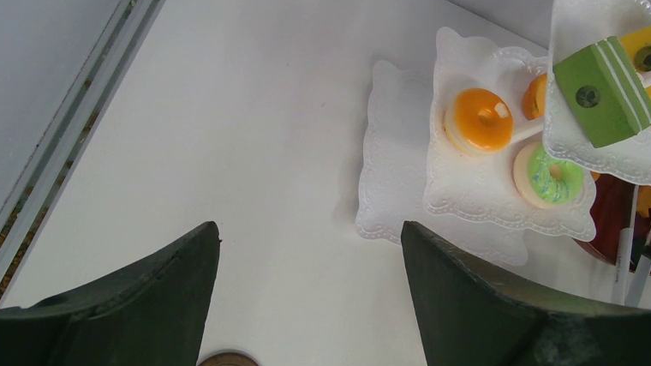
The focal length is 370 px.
**Pulled directly away from the camera, would the orange doughnut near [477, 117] lead the way ahead of the green striped pastry?**
yes

**Cutting the photo along a vertical line between the green striped pastry and the orange doughnut, which half, left or right, would the orange doughnut end up in?**
left

**Suppose the planner flips the frame vertically. Which side, right or left, holds the green striped pastry?**
right

**Suppose a depth sensor read the orange doughnut as exactly as far away as the green striped pastry, and the reading for the green striped pastry was accurate. Was the reading for the orange doughnut too high or too low?**
too low

